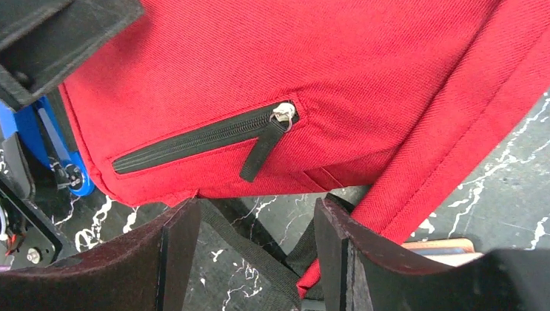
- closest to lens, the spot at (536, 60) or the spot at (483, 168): spot at (536, 60)
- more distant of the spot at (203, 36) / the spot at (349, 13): spot at (203, 36)
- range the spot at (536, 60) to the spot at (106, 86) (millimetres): 253
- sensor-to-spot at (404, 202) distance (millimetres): 182
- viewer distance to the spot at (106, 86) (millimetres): 231
